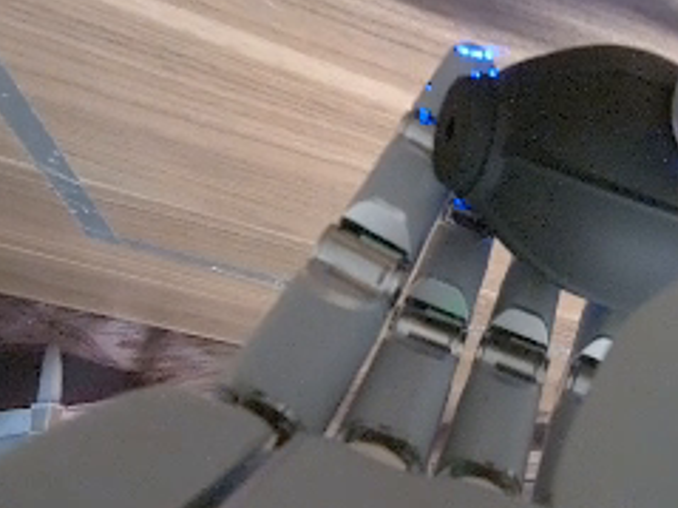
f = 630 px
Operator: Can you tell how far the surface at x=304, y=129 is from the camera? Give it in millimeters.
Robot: Somewhere near 289 mm.
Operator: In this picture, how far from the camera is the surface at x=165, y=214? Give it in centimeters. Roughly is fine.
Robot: The camera is 42 cm from the surface at x=165, y=214.
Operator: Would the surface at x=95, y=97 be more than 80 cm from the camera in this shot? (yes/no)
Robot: no
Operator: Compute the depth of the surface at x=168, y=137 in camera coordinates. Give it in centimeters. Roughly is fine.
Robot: It's about 33 cm away.
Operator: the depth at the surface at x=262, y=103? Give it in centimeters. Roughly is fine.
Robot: Close to 28 cm.
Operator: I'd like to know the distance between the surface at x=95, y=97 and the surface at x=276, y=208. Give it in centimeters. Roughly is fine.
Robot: Best guess: 9 cm.
